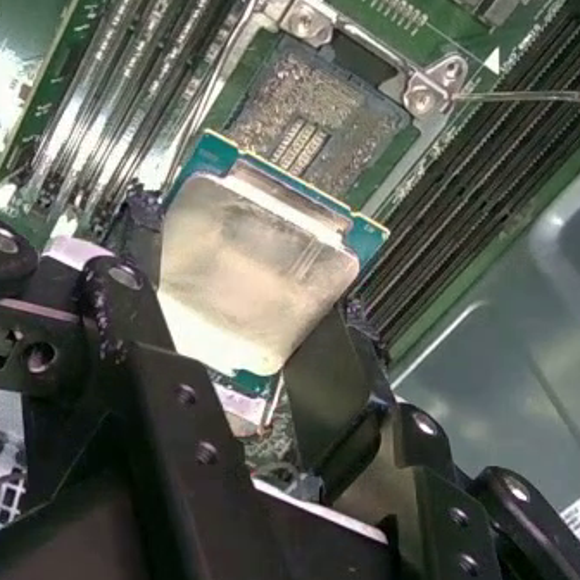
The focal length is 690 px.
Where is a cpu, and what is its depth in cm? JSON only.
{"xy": [256, 270], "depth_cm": 14.5}
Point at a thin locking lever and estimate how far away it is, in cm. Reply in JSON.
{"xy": [558, 95], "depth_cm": 21.9}
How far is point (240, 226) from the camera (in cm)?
13.9
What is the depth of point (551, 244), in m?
0.24
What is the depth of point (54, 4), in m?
0.21
